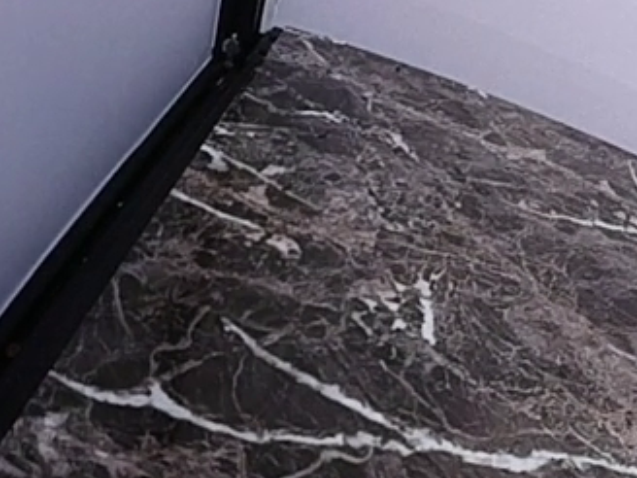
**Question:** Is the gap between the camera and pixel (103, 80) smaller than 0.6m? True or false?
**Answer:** True

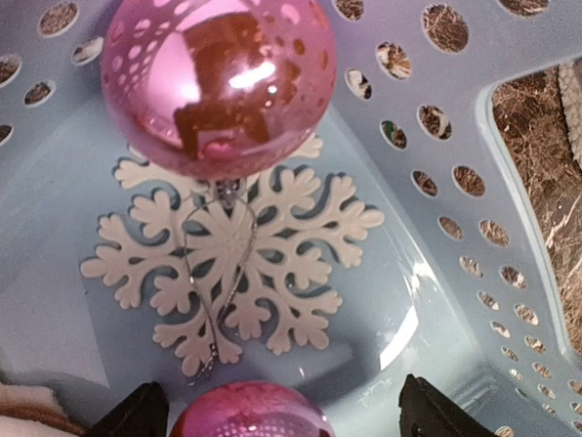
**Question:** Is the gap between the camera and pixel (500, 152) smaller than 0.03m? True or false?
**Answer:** False

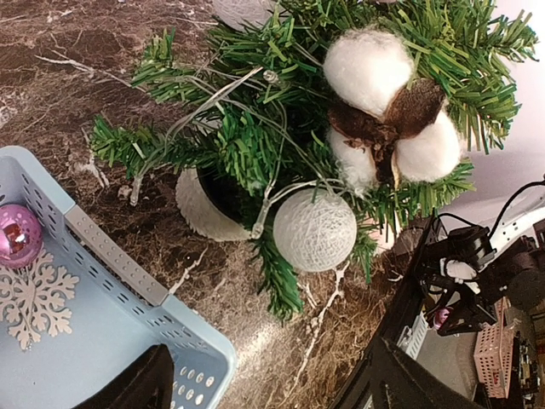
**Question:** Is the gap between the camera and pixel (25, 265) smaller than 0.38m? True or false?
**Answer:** True

